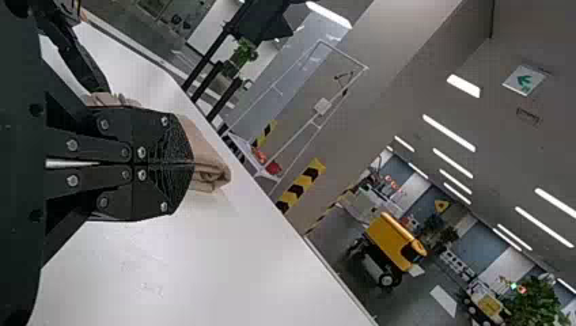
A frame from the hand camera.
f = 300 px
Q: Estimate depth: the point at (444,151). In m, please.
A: 7.73 meters
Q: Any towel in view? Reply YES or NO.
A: YES
